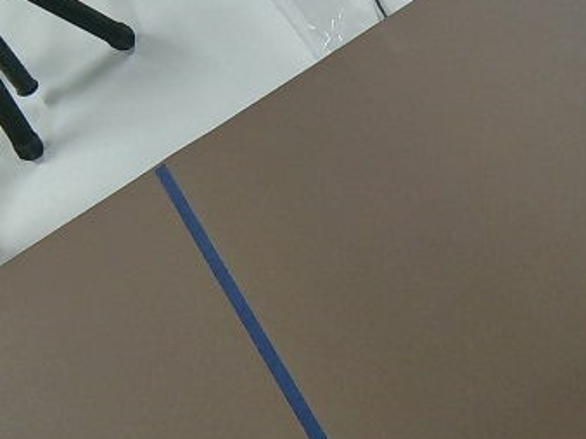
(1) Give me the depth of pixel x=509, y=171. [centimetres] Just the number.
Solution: 56.8
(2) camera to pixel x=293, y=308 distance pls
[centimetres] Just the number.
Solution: 56.9
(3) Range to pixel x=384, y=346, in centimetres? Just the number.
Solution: 53.5
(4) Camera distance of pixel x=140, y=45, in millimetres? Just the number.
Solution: 881
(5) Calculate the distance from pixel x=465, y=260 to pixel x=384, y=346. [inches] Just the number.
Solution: 3.2
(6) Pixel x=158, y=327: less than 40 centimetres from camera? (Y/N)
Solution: N
